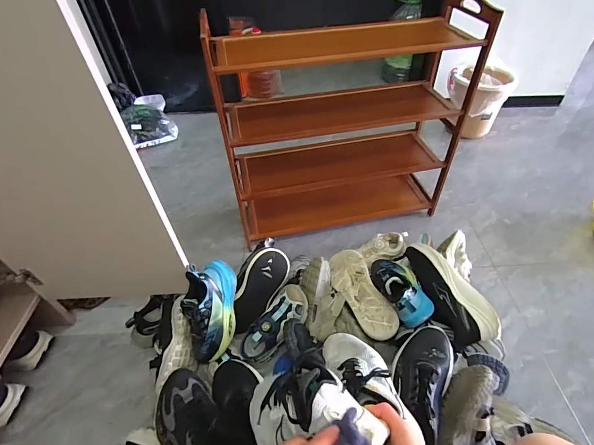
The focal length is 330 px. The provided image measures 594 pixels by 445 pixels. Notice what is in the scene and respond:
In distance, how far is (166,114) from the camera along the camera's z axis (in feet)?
5.40

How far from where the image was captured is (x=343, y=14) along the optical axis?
7.709 ft

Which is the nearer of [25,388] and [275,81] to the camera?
[25,388]

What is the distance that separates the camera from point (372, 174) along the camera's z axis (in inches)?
45.66

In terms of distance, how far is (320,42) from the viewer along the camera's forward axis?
35.39 inches

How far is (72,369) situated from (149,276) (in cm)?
33.6

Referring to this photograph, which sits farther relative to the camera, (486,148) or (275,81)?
(275,81)

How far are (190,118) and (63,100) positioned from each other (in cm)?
82.1

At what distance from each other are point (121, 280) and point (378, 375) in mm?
851

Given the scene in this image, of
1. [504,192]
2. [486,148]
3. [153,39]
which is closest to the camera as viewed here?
[504,192]

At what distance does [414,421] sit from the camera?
0.56 meters

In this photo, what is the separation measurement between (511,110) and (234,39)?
150.9 cm

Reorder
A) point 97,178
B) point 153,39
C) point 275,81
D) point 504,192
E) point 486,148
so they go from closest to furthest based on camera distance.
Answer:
1. point 97,178
2. point 504,192
3. point 486,148
4. point 275,81
5. point 153,39

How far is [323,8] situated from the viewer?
2.34m

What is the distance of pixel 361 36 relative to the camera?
90.4 centimetres

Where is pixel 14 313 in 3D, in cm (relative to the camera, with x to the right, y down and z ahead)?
(-64.1, 20.6, 79.1)

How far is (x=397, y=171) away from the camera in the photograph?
1124 mm

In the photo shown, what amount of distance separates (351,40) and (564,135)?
115.6 cm

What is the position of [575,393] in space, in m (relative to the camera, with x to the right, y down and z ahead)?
(0.660, 0.404, 0.766)

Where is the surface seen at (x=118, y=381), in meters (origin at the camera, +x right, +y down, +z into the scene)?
(-0.428, 0.384, 0.832)

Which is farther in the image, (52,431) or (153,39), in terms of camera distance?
(153,39)

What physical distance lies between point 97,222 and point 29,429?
20.34 inches

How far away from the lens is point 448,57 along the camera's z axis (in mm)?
1479
